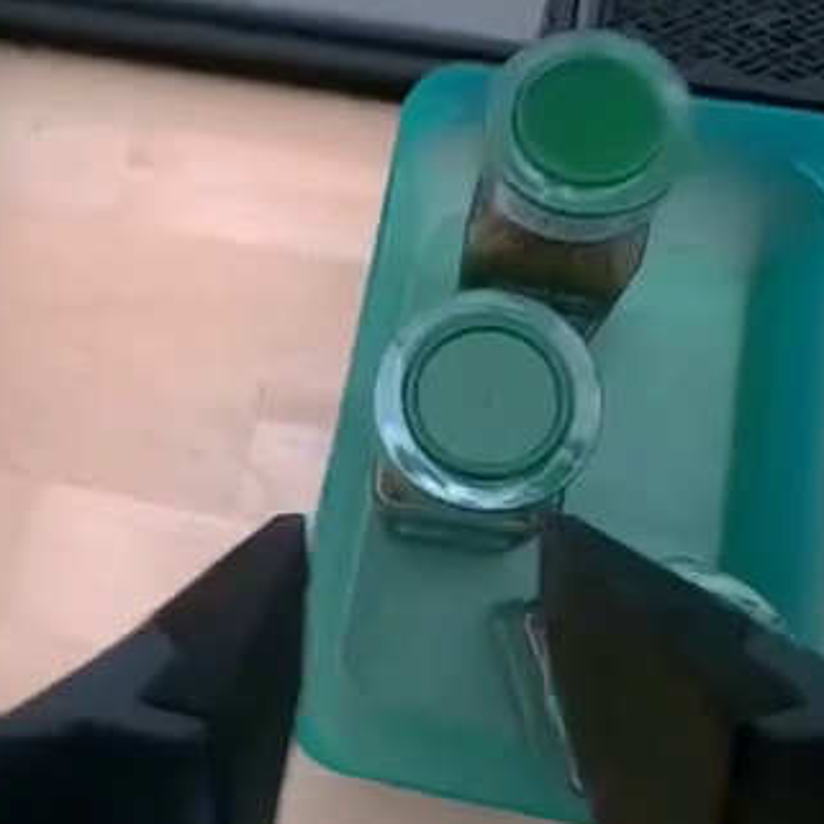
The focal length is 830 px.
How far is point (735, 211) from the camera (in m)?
0.269
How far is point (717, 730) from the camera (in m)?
0.064
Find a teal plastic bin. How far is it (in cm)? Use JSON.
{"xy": [717, 483], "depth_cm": 26.0}
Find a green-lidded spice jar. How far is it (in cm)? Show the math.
Position in the image: (591, 101)
Edges: (485, 139), (657, 207)
Apparent size = √((657 - 485)² + (207 - 139)²) = 185 px
Real size ≈ 3.9 cm
Depth = focal length · real size / apparent size = 830 · 3.9 / 185 = 17.5 cm
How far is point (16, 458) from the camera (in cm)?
27.8
